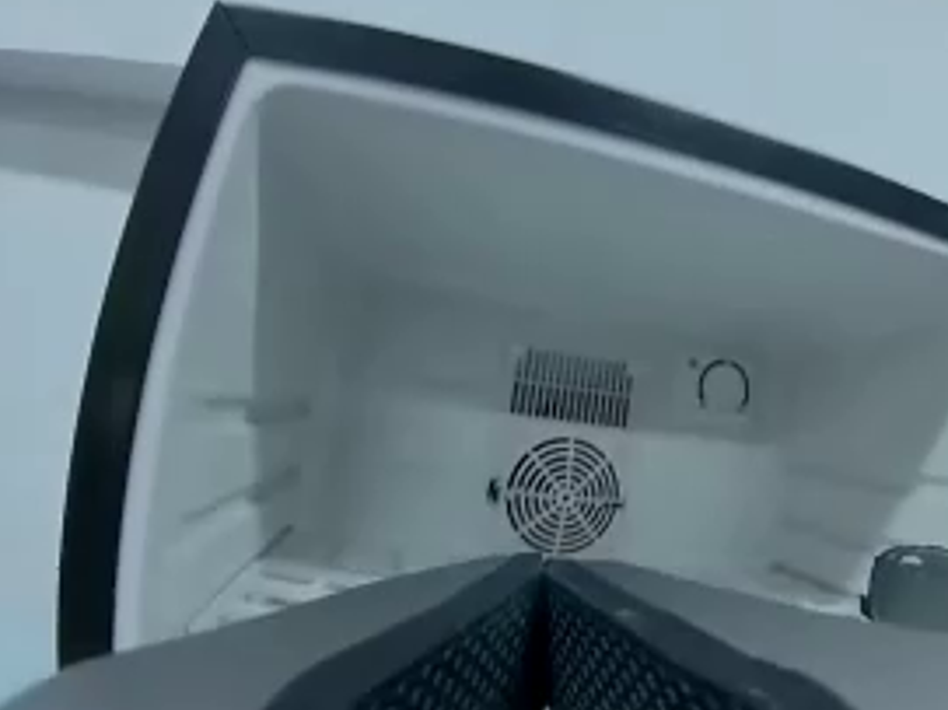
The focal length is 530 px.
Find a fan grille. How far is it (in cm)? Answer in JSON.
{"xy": [561, 494], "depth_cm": 34.9}
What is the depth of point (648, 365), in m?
0.386
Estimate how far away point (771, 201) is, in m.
0.190
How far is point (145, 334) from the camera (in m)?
0.133
